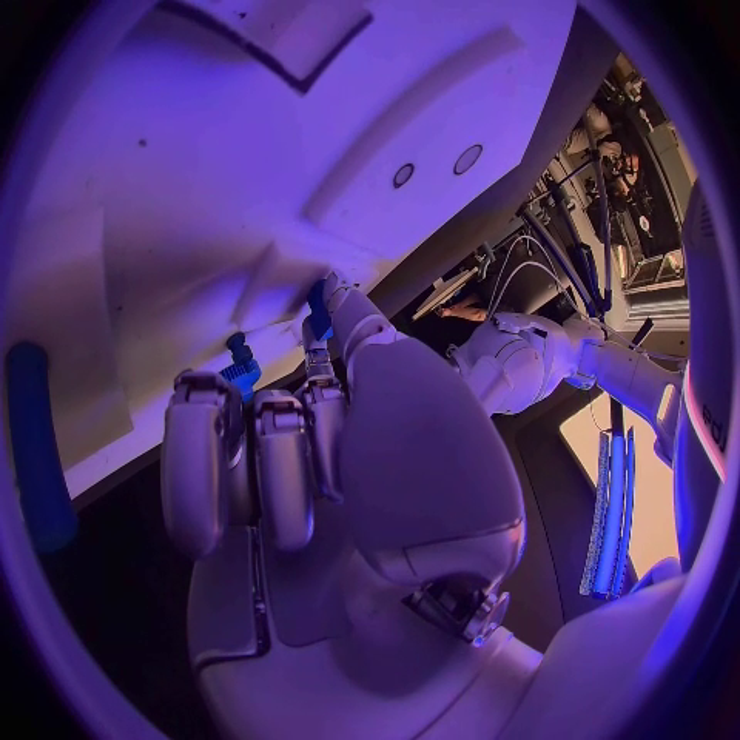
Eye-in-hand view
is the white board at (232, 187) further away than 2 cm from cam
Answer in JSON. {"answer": true}
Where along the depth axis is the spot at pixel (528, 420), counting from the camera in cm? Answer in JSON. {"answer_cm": 212.9}
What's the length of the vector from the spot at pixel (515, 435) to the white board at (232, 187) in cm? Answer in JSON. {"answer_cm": 294.5}
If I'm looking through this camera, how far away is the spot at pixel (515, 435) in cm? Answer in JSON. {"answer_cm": 214.6}
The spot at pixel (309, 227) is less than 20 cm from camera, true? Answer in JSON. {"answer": true}
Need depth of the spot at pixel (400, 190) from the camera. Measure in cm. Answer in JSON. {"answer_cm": 9.0}
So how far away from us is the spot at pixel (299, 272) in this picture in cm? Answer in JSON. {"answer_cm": 10.6}
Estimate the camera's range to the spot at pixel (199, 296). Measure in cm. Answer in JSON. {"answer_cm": 7.2}
